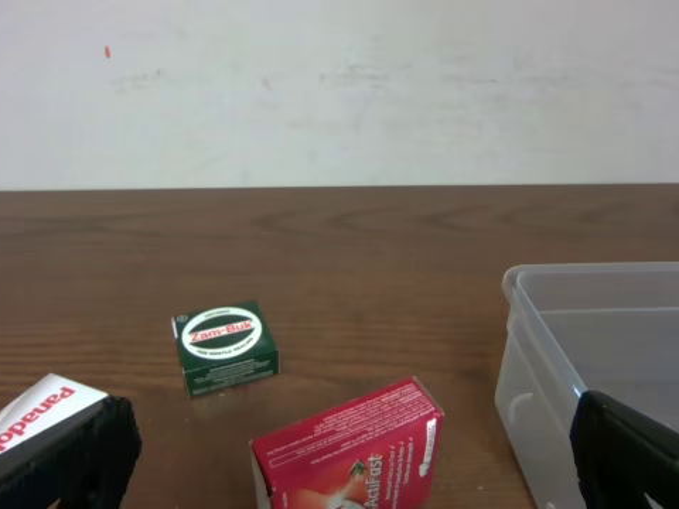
Measure how much further back the spot at pixel <130, 371> is relative to the spot at pixel <347, 419>. Measure in inches.
4.6

Measure how much further back the spot at pixel <101, 34> is relative to the spot at pixel <132, 300>. Measure in inches.
4.4

Measure how much further back the spot at pixel <161, 290> is relative to the spot at pixel <238, 447>. Measure in inches.
5.3

